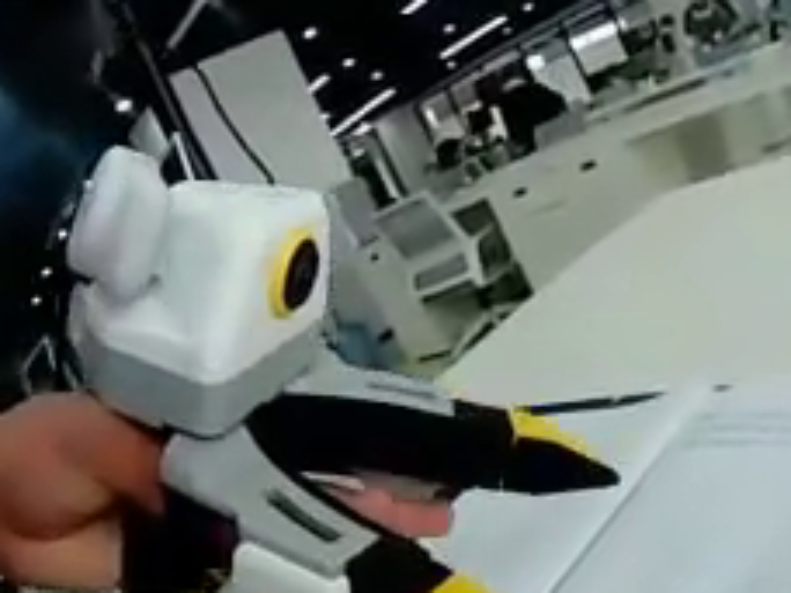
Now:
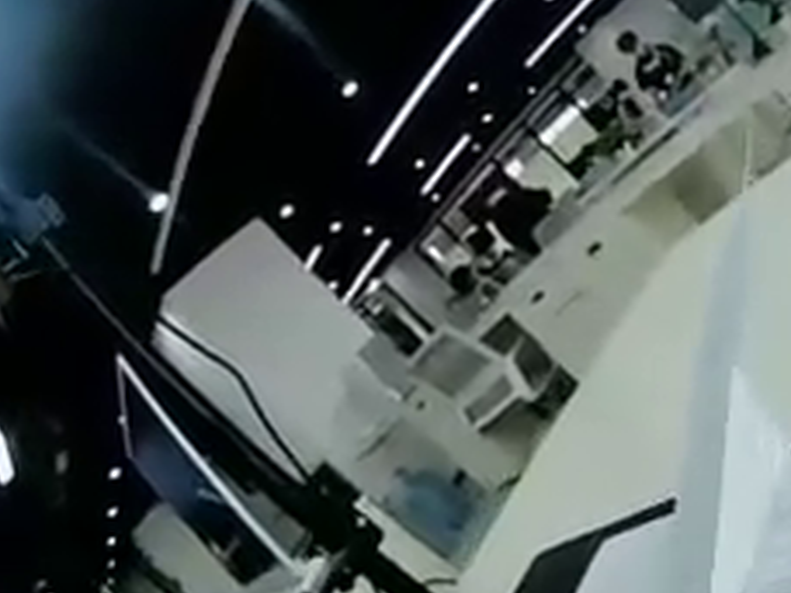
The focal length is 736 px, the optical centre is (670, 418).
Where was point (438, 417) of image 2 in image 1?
[387, 274]
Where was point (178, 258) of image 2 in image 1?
[195, 45]
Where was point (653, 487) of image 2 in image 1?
[591, 387]
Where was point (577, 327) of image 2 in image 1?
[548, 235]
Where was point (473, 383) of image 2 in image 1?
[431, 252]
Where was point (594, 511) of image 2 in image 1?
[544, 392]
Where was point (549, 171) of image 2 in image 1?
[568, 77]
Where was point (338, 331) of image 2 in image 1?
[319, 161]
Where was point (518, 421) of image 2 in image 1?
[461, 302]
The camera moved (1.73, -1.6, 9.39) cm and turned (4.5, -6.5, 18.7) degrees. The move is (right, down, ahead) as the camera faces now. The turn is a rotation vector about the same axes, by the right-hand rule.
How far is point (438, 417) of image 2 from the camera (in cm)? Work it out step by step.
In image 1: (387, 274)
Lens distortion: too large to triangulate
Estimated depth: about 357.5 cm
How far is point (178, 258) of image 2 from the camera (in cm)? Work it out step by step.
In image 1: (195, 45)
Lens distortion: too large to triangulate
Estimated depth: about 422.1 cm
